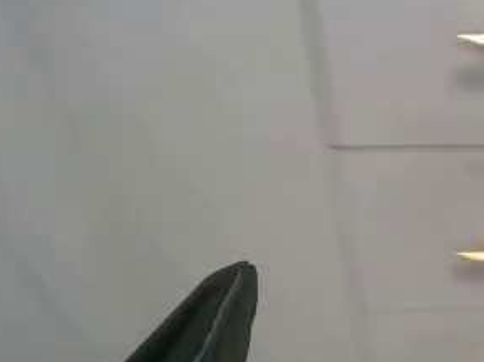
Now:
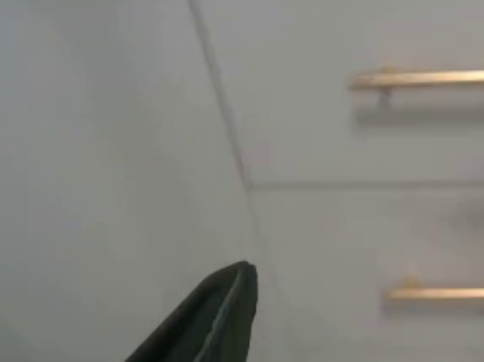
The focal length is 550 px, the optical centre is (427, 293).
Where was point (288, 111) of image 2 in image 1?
[391, 72]
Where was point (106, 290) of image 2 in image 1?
[164, 259]
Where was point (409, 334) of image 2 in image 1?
[475, 297]
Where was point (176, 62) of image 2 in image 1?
[279, 19]
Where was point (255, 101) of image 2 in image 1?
[357, 61]
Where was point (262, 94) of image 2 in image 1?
[366, 54]
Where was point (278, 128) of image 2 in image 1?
[377, 89]
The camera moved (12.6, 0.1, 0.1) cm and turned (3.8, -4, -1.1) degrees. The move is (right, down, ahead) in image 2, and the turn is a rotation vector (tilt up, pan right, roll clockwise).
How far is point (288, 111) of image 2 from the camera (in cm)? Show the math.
Match in image 1: (391, 72)
Lens distortion: small
Without the rotation = (391, 72) rotated by (-3.8, 4, 1.1) degrees = (434, 113)
Disparity in x = 434 - 288 = 146 px
Pixels from centre = 434 - 427 = 7 px
Depth = (focal length * move right - pixels from centre * move ahead) / disparity = (550 * 12.6 - 7 * 0.1) / 146 = (6930 - 0.7) / 146 = 6929.3 / 146 = 47.5 cm
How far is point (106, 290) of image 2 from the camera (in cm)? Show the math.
Match in image 1: (164, 259)
Lens distortion: small
Without the rotation = (164, 259) rotated by (-3.8, 4, 1.1) degrees = (211, 291)
Disparity in x = 211 - 106 = 105 px
Pixels from centre = 211 - 427 = -216 px
Depth = (focal length * move right - pixels from centre * move ahead) / disparity = (550 * 12.6 - (-216) * 0.1) / 105 = (6930 - (-21.6)) / 105 = 6951.6 / 105 = 66.2 cm
